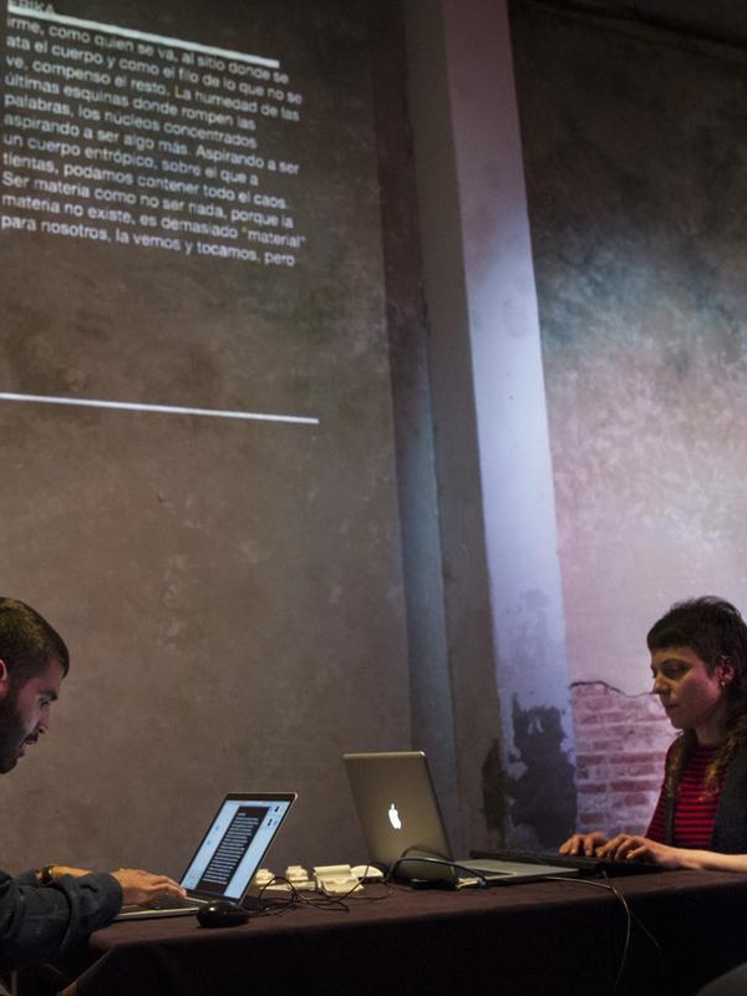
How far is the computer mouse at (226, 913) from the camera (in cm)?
190.4
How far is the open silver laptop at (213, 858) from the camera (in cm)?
229.1
